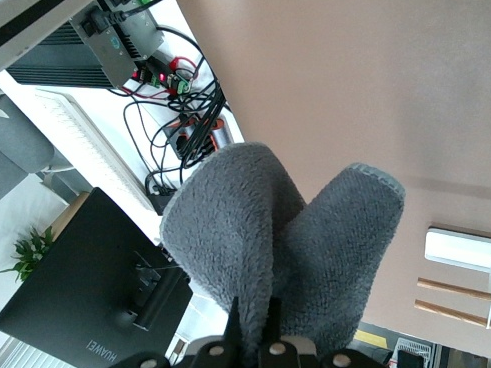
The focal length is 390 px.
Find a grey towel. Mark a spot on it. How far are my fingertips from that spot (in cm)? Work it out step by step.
Where the fingertips would meet: pixel (258, 315), depth: about 16.4 cm
Grey towel: pixel (239, 228), depth: about 15.9 cm
Forward = object depth - fingertip depth = 15.9 - 16.4 = -0.5 cm
Right of the fingertips: about -0.7 cm
Down from the fingertips: about -3.8 cm
Distance = sqrt(forward^2 + right^2 + down^2) = sqrt((-0.5)^2 + (-0.7)^2 + (-3.8)^2) = 3.9 cm
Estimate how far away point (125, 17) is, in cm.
47.7
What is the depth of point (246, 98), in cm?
57.3
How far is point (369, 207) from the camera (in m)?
0.180
